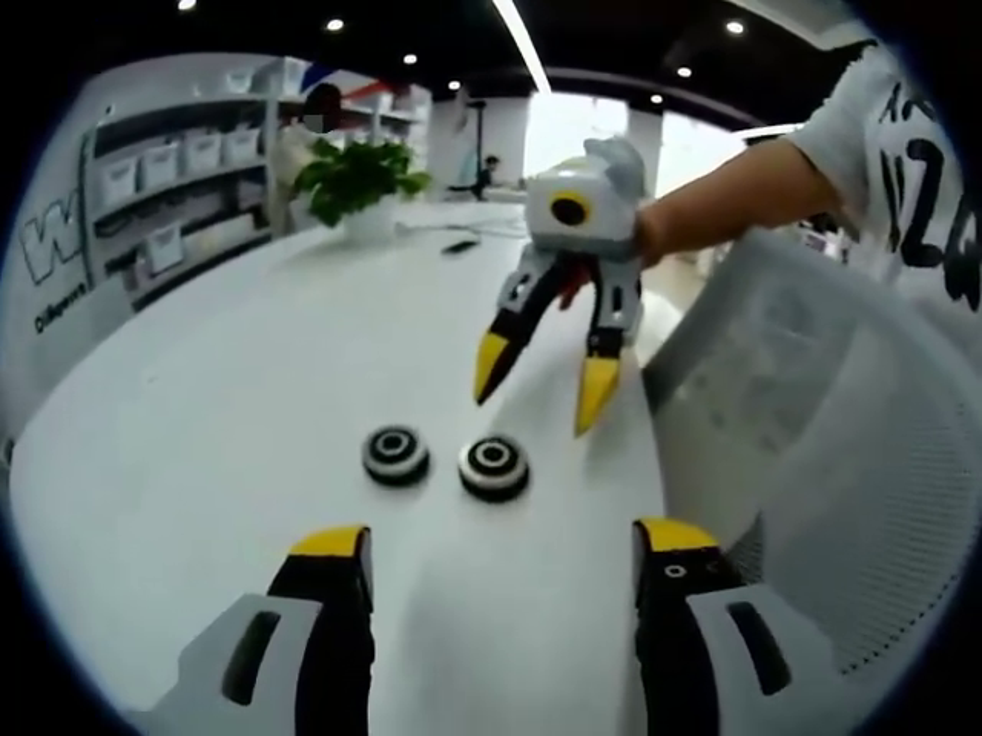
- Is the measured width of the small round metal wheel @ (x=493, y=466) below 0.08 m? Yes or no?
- yes
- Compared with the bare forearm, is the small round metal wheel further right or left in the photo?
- left
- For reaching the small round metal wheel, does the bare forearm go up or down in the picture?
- down
